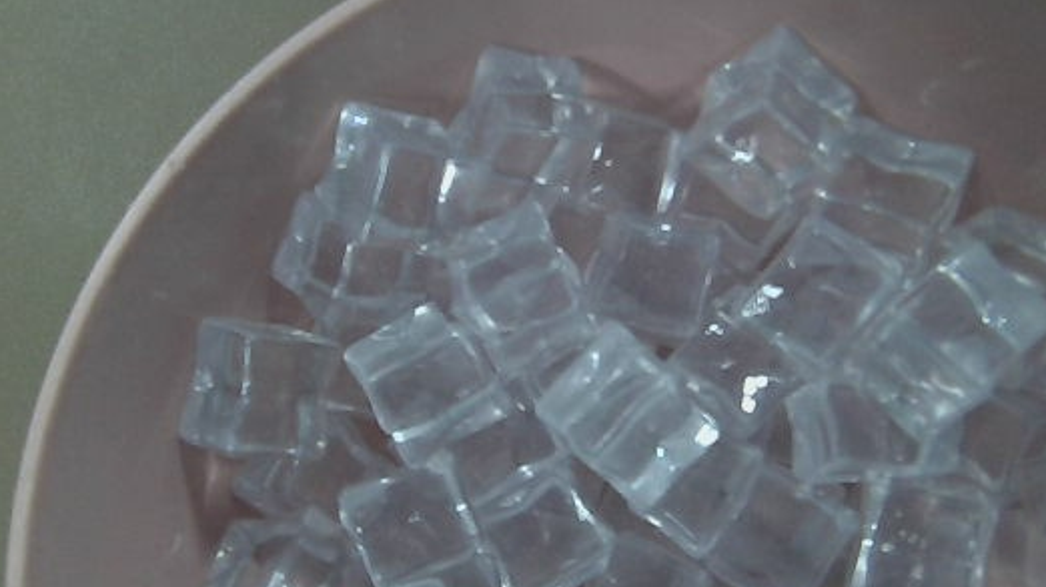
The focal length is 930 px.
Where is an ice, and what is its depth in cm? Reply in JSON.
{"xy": [259, 369], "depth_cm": 17.1}
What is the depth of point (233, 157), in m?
0.16
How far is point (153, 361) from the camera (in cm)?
16.2
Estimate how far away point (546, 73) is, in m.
0.17
